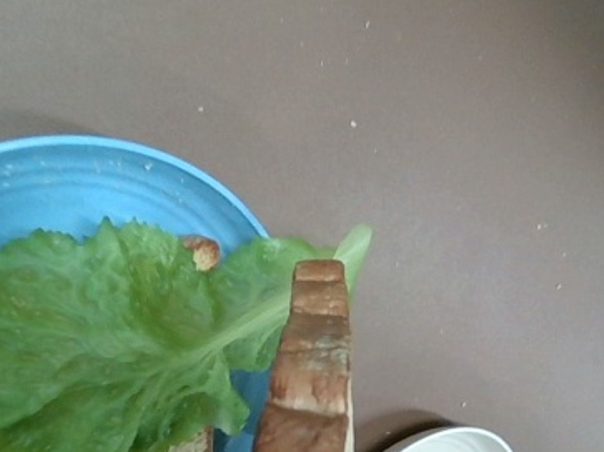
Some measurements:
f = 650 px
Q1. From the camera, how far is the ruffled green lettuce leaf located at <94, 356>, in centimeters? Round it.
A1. Estimated at 23 centimeters.

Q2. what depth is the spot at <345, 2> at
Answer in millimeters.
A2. Somewhere near 328 millimeters.

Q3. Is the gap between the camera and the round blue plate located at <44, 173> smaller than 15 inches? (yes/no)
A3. Yes

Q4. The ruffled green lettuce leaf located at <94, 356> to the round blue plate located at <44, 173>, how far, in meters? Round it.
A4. I'd say 0.07 meters.

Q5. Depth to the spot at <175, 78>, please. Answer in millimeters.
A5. Roughly 290 millimeters from the viewpoint.

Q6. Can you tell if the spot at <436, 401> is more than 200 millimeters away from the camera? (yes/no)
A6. Yes

